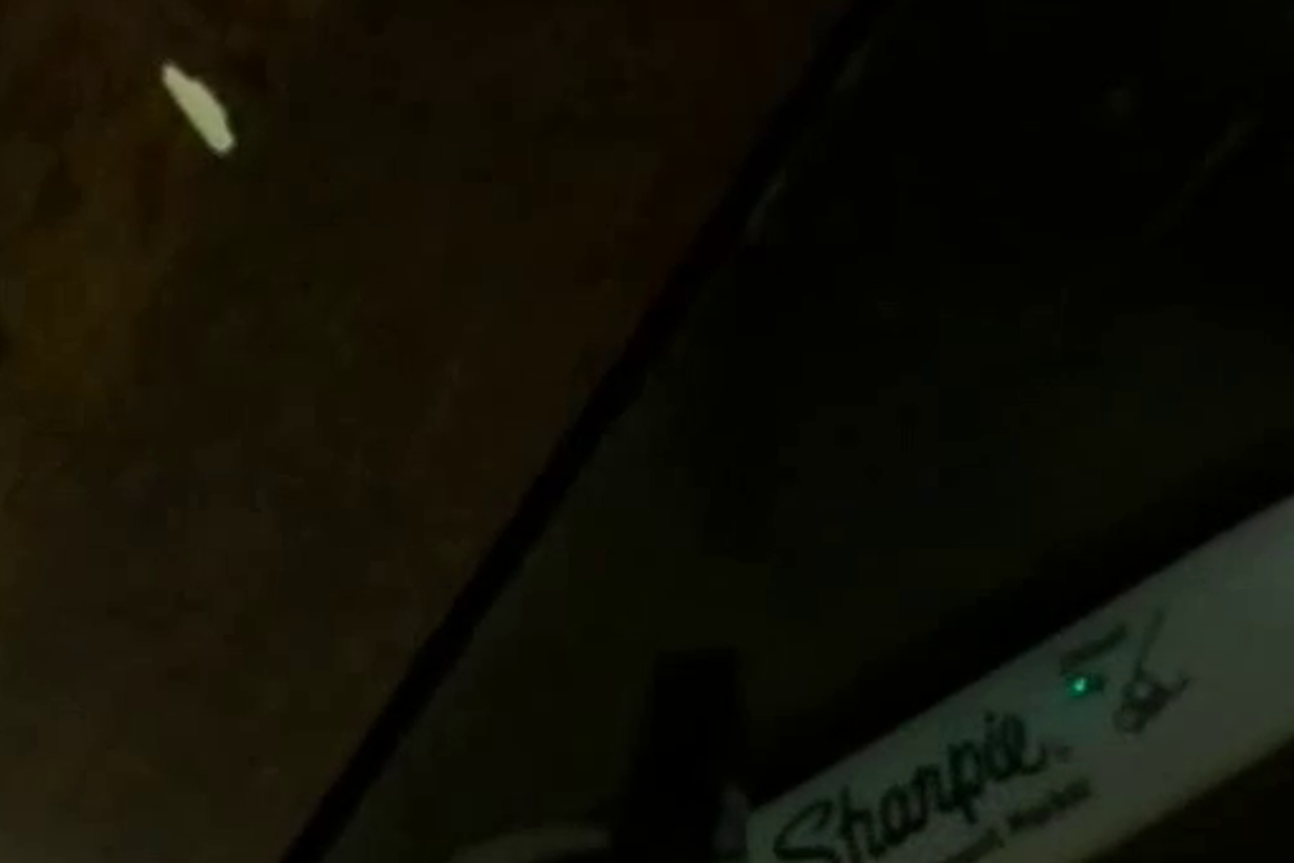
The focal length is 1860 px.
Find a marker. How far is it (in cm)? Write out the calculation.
Position in the image: (1122, 729)
Edges: (1056, 632), (1164, 816)
Apparent size = √((1164 − 1056)² + (816 − 632)²) = 213 px
Real size ≈ 2.0 cm
Distance from the camera = focal length × real size ÷ apparent size = 1860 × 2.0 ÷ 213 = 17.5 cm
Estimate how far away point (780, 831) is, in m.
0.188
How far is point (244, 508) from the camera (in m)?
0.183
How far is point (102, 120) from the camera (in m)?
0.167
